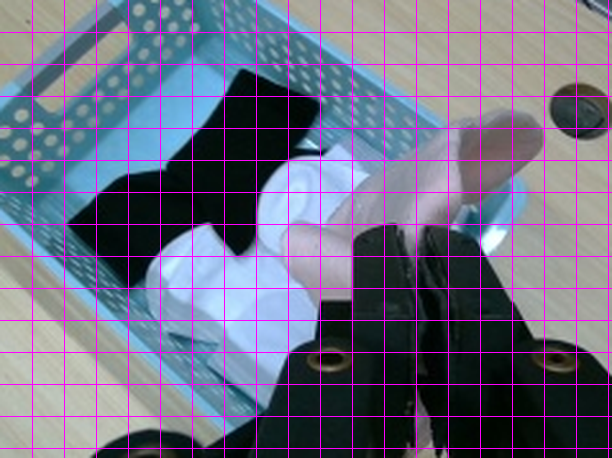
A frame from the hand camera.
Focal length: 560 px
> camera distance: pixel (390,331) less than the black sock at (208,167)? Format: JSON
{"value": true}
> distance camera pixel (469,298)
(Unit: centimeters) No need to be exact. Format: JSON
{"value_cm": 8}
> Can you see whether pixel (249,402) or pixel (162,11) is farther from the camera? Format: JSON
{"value": "pixel (162,11)"}
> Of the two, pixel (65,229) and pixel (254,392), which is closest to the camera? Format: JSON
{"value": "pixel (254,392)"}
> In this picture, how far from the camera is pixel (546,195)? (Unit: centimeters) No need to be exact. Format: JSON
{"value_cm": 39}
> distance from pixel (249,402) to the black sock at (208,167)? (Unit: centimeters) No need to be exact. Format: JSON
{"value_cm": 17}
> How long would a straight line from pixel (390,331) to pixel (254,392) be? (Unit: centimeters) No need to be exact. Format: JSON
{"value_cm": 30}
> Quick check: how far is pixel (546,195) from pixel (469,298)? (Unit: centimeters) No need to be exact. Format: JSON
{"value_cm": 35}
